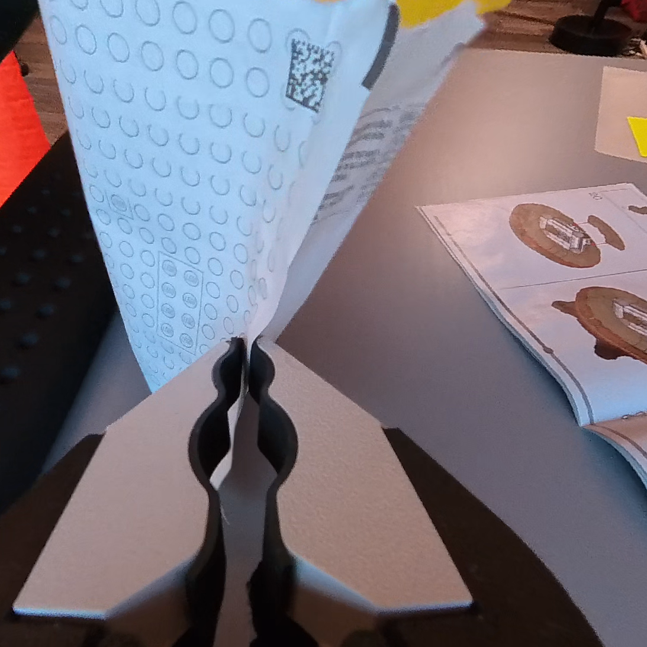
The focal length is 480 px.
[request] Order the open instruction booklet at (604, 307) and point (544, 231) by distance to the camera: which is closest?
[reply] the open instruction booklet at (604, 307)
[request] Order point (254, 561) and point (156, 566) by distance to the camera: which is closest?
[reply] point (156, 566)
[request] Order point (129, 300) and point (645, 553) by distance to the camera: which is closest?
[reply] point (129, 300)
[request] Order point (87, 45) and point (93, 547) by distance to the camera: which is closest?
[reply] point (93, 547)
